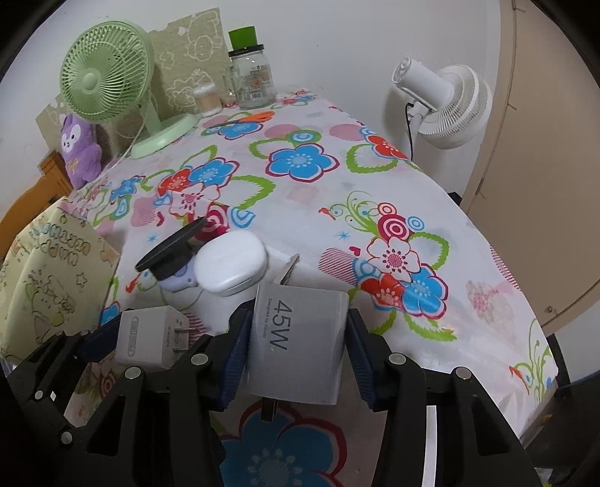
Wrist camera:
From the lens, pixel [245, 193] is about 22.2 centimeters away.
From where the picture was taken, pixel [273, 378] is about 9.6 centimeters away.
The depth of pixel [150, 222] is 22.1 centimeters.
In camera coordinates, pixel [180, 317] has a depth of 12.6 centimeters.
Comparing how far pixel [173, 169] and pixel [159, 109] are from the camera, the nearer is pixel [173, 169].
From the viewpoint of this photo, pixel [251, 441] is 9.9 centimeters away.
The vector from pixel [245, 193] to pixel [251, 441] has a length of 21.1 centimeters.
